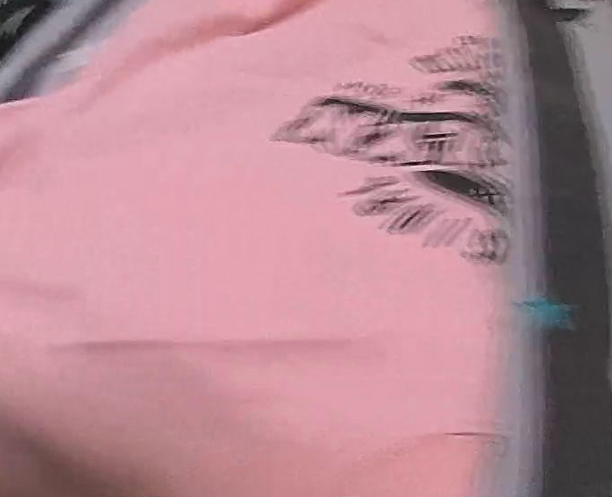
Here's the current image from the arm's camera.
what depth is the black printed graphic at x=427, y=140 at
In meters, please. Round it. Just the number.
0.28
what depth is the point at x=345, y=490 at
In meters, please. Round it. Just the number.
0.17
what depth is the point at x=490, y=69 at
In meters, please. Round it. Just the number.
0.33
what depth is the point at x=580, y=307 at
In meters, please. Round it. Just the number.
0.21
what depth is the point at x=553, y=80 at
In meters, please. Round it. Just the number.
0.32
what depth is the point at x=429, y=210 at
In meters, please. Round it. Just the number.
0.25
